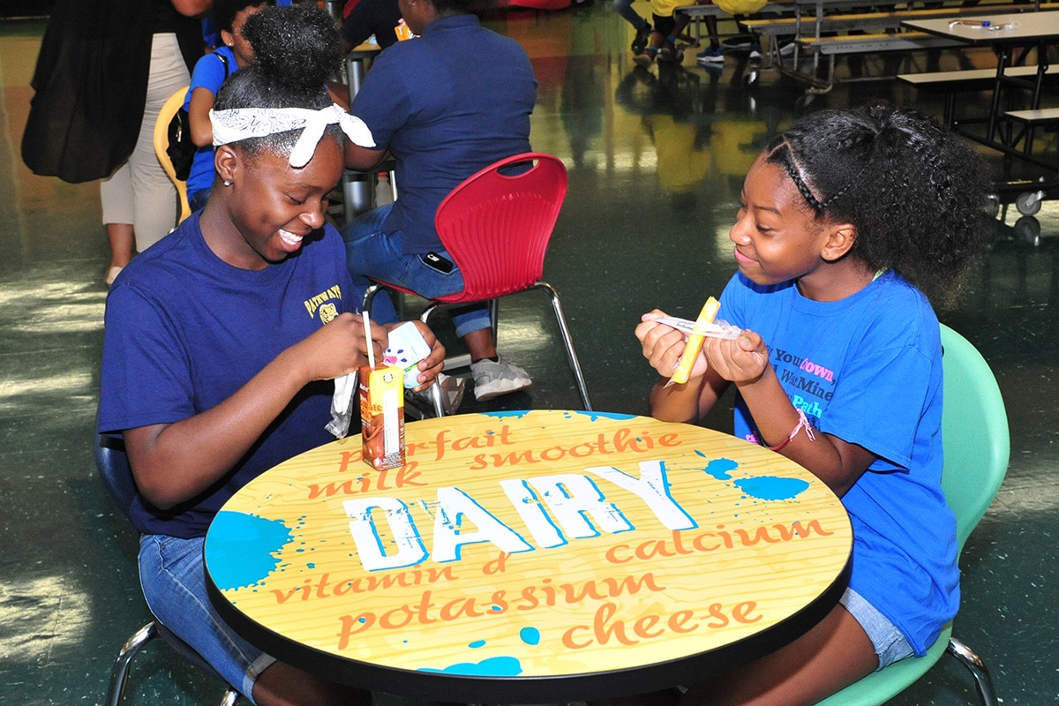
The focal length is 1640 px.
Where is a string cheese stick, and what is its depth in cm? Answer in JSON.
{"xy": [694, 342], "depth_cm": 195.0}
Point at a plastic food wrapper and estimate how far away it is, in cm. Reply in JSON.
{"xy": [703, 328], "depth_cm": 194.4}
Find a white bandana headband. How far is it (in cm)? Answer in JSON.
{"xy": [286, 123], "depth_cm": 199.0}
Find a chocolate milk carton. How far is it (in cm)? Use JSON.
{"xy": [382, 415], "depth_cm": 189.5}
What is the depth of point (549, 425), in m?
2.033
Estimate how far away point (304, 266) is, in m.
2.160
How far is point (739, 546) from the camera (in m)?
1.738
